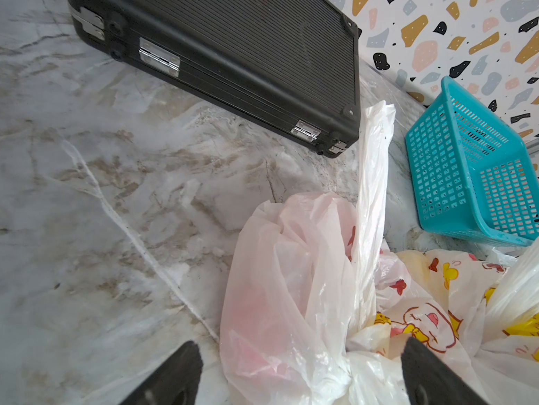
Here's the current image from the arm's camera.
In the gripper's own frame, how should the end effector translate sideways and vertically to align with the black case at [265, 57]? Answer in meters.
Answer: Left: 0.038 m and up: 0.117 m.
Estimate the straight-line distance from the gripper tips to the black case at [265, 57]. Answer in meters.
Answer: ~0.254 m.
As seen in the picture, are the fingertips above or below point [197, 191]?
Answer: Below.
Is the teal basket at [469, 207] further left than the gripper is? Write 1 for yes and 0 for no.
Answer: 0
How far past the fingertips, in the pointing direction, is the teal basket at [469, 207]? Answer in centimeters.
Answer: ~23.2 cm.
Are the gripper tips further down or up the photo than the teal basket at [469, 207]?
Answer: Down.
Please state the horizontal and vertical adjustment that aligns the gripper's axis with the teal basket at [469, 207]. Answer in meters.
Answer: Right: 0.231 m and down: 0.045 m.
